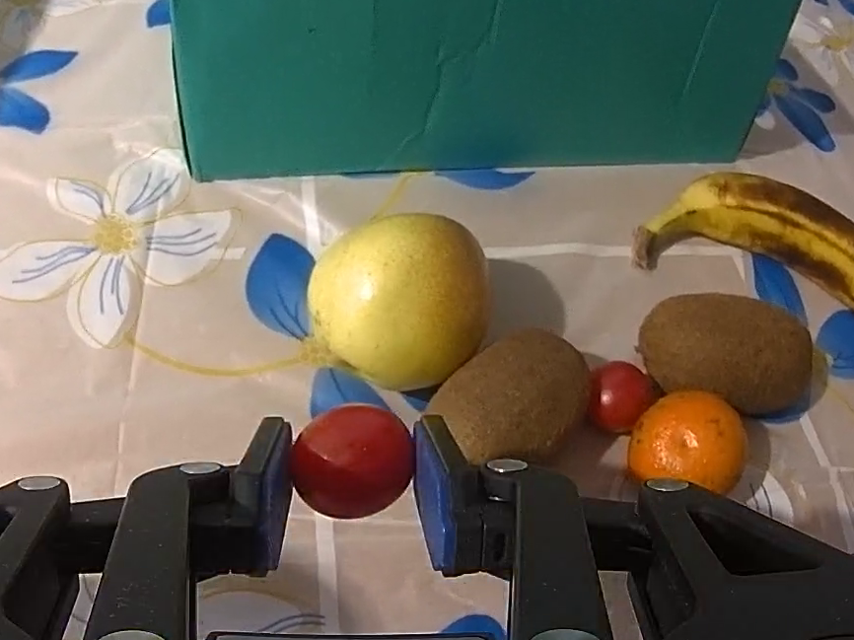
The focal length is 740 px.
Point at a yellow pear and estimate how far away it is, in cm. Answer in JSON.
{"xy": [396, 293], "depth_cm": 22.9}
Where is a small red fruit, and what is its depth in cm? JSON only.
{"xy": [353, 462], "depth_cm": 13.1}
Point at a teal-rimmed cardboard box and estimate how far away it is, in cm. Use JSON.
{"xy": [358, 17], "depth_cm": 26.9}
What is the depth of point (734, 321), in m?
0.24
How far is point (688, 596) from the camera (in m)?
0.07
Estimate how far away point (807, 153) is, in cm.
37.0
